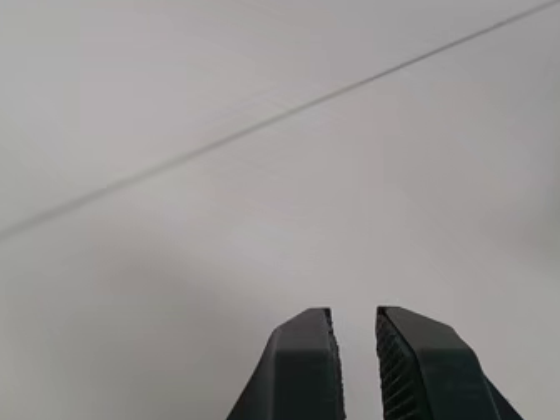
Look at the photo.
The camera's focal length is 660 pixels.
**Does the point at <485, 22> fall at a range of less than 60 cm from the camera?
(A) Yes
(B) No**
A

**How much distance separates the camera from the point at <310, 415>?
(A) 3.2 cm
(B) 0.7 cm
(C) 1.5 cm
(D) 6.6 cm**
D

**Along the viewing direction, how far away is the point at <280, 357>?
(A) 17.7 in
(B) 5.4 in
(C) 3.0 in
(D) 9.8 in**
C

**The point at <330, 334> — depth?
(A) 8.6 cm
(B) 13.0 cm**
A

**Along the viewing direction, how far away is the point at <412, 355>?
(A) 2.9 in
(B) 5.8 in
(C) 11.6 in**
A

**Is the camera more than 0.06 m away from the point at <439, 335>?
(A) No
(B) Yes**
B

